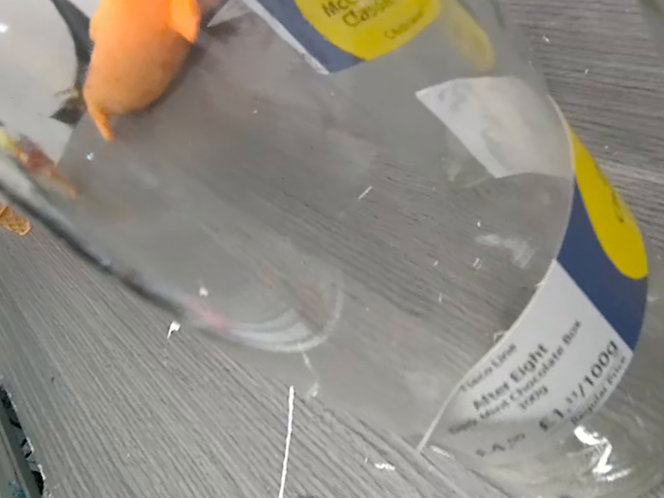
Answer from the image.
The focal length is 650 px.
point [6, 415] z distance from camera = 45.1 cm
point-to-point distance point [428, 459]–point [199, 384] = 14.1 cm
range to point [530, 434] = 12.3 cm
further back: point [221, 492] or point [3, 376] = point [3, 376]
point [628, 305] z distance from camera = 12.3 cm
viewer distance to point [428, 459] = 22.6 cm
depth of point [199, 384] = 33.2 cm
